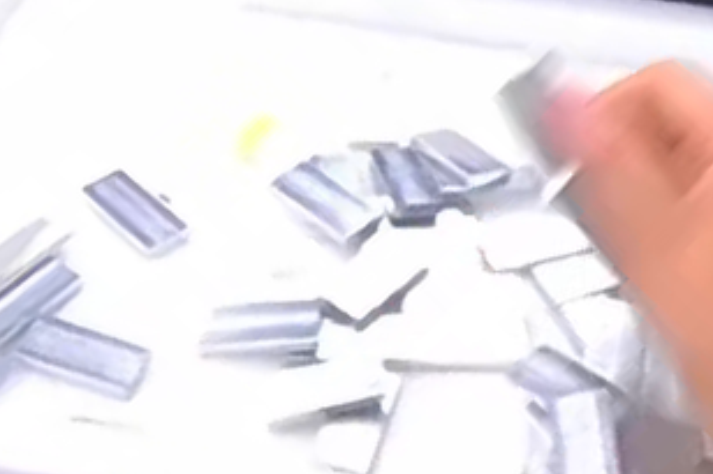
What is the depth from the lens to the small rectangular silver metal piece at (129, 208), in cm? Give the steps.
Opposite edges: (97, 179), (176, 249)
Real size across the line of sight ≈ 3.9 cm
Size in pixels = sqrt((176 - 97)^2 + (249 - 179)^2) = 106 px
Focal length ≈ 1470 px
Distance = focal length * real size / size in pixels = 1470 * 3.9 / 106 = 54.1 cm
